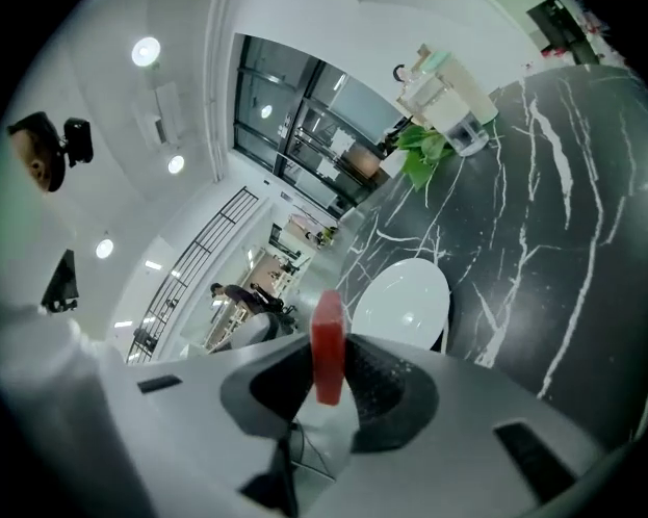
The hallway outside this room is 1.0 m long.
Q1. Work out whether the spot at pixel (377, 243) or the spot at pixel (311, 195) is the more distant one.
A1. the spot at pixel (311, 195)

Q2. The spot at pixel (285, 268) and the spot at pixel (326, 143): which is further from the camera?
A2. the spot at pixel (285, 268)

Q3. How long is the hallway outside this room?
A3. 1.0 m

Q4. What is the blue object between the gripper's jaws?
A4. The object between the jaws is red, not blue.

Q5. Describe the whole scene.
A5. A gripper holds a red object near a dark, marble-patterned countertop with a white plate, a green plant and a clear container on it. Behind it is a bright indoor space with white walls, round ceiling lights and a large dark-framed window. A person in dark clothing is visible in the background.

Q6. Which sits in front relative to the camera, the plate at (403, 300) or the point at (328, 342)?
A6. the point at (328, 342)

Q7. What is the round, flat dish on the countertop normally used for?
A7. Serving or holding food

